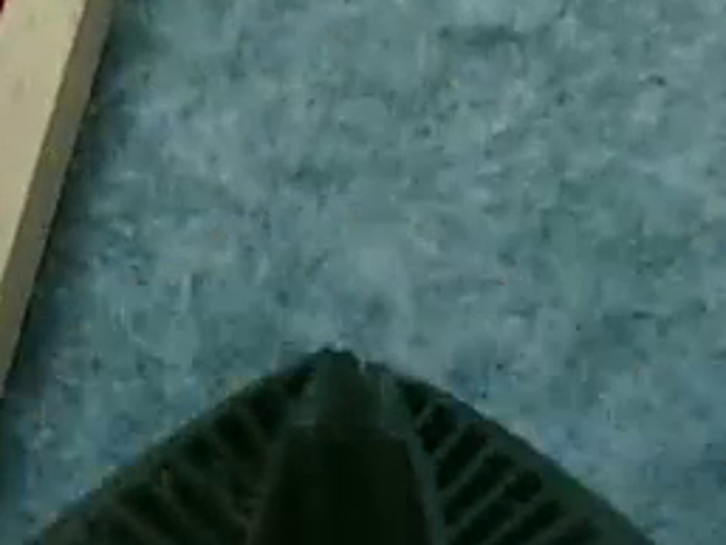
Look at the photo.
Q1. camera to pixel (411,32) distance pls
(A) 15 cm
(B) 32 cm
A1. (A)

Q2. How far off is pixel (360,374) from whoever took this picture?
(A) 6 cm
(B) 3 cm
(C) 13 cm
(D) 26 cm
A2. (C)

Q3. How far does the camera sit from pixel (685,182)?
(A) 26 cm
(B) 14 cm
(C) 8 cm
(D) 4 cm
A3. (B)

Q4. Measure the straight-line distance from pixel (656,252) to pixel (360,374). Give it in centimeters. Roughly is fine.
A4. 4 cm

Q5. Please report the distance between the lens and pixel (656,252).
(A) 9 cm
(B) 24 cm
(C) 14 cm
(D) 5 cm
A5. (C)

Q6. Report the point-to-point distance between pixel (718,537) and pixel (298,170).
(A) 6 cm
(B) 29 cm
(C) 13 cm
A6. (A)

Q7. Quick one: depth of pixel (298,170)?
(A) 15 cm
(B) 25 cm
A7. (A)

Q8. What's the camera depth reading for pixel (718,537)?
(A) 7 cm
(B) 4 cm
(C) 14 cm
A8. (C)

